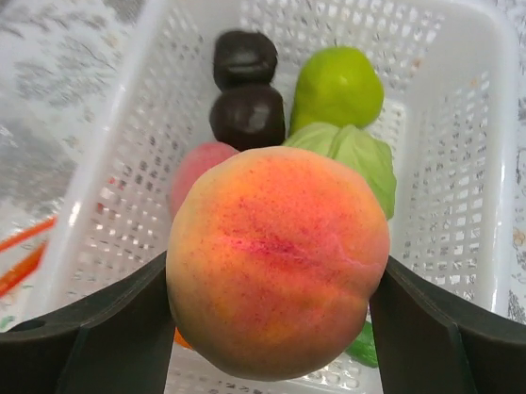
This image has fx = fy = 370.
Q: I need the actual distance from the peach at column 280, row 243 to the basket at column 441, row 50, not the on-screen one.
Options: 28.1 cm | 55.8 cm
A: 28.1 cm
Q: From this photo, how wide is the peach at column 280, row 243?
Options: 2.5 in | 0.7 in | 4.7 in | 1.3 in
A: 2.5 in
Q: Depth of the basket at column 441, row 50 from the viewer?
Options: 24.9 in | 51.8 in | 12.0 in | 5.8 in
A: 12.0 in
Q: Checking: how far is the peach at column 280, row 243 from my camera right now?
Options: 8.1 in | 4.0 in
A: 4.0 in
